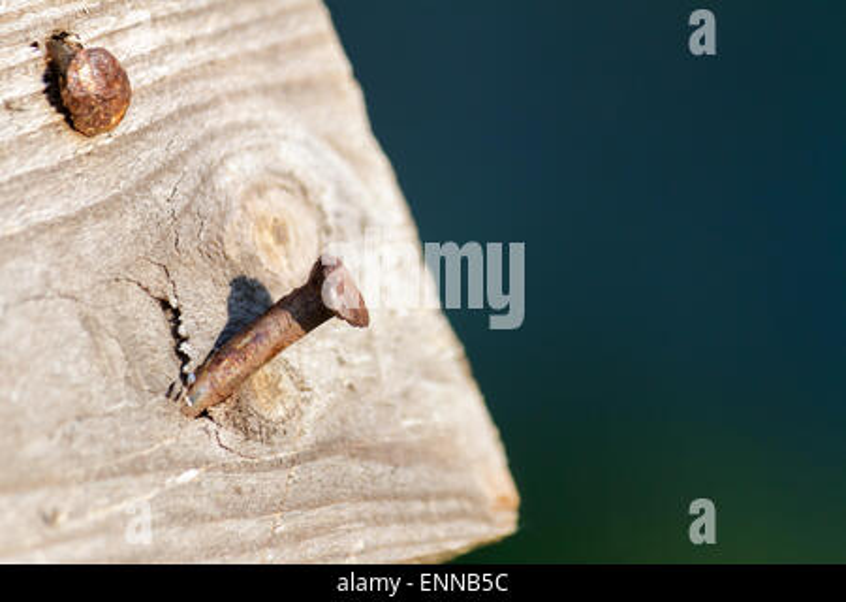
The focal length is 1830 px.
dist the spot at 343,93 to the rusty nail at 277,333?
6.6 cm
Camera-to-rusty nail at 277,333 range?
Around 21.0 cm.
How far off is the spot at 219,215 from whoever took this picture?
That's 22.2 cm.
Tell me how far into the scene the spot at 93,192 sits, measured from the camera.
Close to 20.6 cm.
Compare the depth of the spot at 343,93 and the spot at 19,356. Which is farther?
The spot at 343,93 is farther.
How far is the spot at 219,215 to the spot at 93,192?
Just about 2.0 cm.
